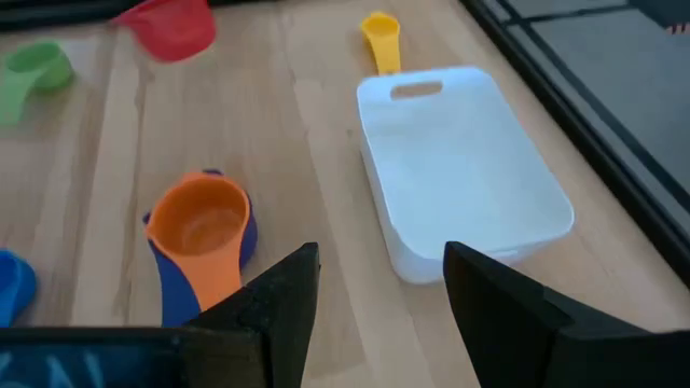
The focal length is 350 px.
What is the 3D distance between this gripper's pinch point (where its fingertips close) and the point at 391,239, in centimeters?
18.3

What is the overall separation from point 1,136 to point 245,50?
0.980 ft

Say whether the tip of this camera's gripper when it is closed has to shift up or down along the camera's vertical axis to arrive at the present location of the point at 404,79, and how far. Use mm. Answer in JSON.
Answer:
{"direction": "up", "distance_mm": 135}

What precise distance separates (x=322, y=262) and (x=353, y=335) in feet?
0.225

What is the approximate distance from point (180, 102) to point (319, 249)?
26.3cm

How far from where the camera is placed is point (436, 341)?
0.281 metres

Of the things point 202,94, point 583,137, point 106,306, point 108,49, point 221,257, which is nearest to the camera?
point 221,257

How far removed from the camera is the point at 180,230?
0.314 meters

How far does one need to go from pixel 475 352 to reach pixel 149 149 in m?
0.402

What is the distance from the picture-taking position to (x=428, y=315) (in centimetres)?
29.2

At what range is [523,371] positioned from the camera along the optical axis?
2.62 inches

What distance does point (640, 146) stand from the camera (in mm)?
1471

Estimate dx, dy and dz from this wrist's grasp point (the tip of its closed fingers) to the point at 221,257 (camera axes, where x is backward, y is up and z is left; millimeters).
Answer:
(-155, -27, 105)

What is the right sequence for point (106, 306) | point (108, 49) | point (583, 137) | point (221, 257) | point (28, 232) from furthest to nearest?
point (108, 49)
point (583, 137)
point (28, 232)
point (106, 306)
point (221, 257)

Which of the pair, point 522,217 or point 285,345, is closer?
point 285,345

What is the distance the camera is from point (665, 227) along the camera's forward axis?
1.049 feet

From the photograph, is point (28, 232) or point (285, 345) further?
point (28, 232)

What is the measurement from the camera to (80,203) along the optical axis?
34.8cm

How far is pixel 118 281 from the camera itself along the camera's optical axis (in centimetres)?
30.5

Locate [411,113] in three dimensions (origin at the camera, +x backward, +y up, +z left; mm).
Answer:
(-380, 90, -71)

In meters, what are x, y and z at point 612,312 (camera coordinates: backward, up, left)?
(-0.294, -0.098, -0.226)

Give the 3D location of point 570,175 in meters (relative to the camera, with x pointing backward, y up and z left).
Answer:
(-0.372, 0.023, -0.240)

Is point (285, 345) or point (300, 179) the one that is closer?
point (285, 345)

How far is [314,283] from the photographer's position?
0.094 meters

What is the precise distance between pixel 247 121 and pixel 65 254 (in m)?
0.222

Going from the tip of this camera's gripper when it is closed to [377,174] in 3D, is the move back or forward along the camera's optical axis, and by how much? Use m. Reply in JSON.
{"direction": "forward", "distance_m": 0.194}
